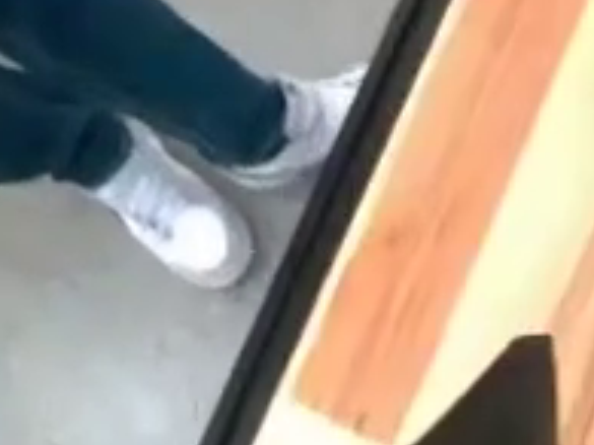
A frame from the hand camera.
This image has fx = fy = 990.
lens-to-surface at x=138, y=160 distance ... 1225 mm
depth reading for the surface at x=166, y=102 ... 1082 mm
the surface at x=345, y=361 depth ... 362 mm
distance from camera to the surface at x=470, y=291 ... 344 mm
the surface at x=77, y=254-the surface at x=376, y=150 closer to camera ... The surface at x=376, y=150
